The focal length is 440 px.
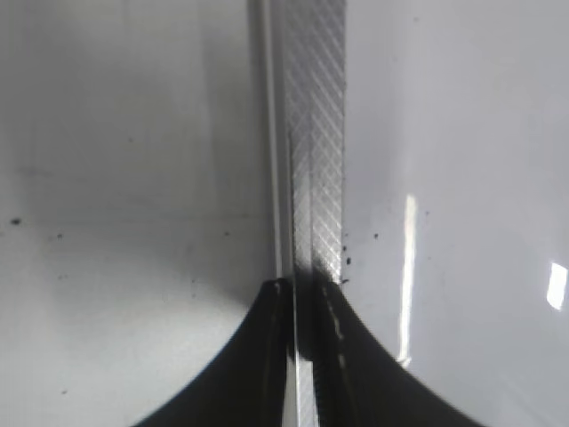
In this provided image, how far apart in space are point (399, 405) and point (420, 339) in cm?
9.1

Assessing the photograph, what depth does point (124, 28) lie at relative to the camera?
9.2 cm

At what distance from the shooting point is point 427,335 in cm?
15.1

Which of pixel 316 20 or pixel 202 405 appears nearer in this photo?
pixel 202 405

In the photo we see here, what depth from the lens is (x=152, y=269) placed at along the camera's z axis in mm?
111

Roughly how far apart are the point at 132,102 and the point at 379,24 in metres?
0.063

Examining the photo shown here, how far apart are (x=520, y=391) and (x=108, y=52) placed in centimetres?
19.4

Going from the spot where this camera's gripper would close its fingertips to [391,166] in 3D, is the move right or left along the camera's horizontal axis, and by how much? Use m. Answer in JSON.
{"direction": "right", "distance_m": 0.028}

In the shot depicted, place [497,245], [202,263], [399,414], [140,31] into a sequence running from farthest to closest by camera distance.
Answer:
[497,245], [202,263], [140,31], [399,414]

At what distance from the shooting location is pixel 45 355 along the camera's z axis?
0.357ft

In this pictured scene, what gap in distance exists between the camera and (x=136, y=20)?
0.304ft

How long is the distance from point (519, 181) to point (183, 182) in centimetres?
10.7

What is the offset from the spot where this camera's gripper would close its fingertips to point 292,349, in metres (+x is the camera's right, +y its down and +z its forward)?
(0.000, 0.010, 0.002)

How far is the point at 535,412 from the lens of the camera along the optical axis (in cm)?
19.0

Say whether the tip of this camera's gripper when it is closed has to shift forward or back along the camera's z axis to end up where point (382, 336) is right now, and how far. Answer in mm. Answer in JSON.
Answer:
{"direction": "forward", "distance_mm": 23}

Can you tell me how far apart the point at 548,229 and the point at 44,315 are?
15.9cm

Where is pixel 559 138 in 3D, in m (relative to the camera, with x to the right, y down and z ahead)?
(0.089, -0.020, 0.143)

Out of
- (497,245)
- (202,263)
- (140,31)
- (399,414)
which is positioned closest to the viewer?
(399,414)

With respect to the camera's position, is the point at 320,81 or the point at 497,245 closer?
the point at 320,81

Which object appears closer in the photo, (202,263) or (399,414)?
(399,414)

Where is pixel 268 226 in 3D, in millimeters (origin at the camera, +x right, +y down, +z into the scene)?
(-5, 7, 119)

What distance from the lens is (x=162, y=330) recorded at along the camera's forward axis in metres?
0.117

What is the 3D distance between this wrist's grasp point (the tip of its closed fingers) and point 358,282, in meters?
0.025

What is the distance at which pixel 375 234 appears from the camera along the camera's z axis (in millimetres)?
130

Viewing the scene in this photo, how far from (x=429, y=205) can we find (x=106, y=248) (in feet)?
0.301

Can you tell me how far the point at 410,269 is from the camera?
13.9 centimetres

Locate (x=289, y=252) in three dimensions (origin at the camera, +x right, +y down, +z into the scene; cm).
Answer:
(0.1, 1.4, 11.7)
